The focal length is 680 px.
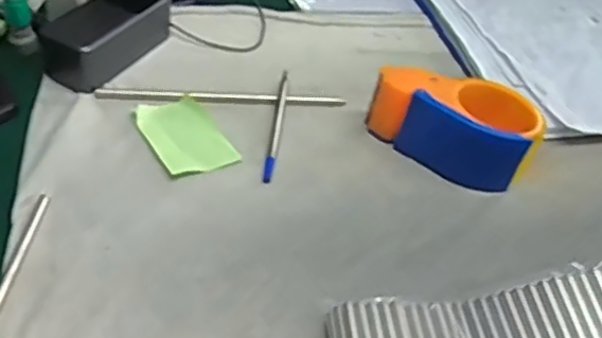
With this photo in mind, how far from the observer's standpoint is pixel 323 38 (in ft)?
2.370

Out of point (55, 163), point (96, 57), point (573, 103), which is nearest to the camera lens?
point (55, 163)

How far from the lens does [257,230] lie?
1.701 feet

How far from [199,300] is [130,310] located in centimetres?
4.7

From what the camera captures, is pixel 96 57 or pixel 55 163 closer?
pixel 55 163

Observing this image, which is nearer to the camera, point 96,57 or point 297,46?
point 96,57

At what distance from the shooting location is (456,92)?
0.592 meters

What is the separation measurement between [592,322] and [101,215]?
340 mm

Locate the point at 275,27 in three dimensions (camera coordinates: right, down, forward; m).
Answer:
(-0.028, -0.147, 0.717)

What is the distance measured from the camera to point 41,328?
1.368 ft

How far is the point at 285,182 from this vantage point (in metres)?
0.557

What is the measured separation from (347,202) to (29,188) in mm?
249

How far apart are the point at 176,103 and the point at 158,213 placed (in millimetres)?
133

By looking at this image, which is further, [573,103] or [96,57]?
[573,103]

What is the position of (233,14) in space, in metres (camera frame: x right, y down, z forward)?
(-0.072, -0.162, 0.722)

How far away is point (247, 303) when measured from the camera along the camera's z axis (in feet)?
1.513

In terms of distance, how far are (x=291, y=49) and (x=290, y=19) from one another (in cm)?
5.9

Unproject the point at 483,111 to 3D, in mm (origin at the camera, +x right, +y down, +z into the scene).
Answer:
(153, -47, 585)

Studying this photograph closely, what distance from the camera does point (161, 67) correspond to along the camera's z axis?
0.642m

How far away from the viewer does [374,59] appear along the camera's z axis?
71.7 cm

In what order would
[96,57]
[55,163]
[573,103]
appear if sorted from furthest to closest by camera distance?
[573,103] > [96,57] > [55,163]

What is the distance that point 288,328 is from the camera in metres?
0.451

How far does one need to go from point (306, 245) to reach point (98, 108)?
0.224 m
